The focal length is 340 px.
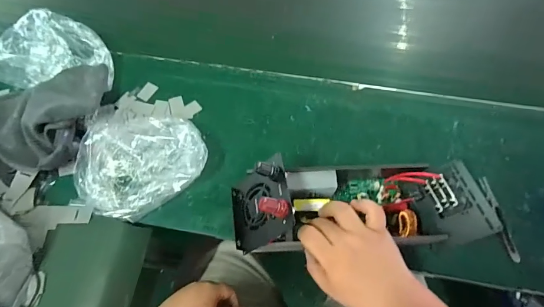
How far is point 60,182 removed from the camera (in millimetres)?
515

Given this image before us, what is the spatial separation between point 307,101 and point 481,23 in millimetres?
1284

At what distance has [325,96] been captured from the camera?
22.11 inches

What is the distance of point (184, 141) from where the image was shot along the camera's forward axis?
0.47m

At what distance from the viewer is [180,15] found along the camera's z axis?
1099mm

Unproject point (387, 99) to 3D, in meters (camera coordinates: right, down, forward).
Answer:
(0.192, -0.090, 0.564)

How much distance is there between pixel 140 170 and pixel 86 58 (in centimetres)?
20.9

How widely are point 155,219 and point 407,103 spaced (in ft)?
1.44

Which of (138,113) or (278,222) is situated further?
(138,113)

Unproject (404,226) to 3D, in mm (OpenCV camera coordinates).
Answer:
(170, 94, 438)

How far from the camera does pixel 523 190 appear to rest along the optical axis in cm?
50.6

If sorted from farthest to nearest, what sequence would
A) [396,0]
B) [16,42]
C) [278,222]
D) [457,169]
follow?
[396,0] > [16,42] > [457,169] > [278,222]

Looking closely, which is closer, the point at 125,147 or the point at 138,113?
the point at 125,147

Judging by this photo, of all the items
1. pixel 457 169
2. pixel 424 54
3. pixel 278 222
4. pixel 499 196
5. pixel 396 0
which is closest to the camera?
pixel 278 222

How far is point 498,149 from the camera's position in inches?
20.60

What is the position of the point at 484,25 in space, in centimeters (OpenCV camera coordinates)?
(88.9, -53.6, 143.3)

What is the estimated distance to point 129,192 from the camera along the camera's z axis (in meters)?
0.49

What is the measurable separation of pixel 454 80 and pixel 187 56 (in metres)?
1.30

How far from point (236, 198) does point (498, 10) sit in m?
1.50

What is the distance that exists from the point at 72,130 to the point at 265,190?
31.5cm

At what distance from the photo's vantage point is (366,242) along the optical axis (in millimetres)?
373

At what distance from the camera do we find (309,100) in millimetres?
556
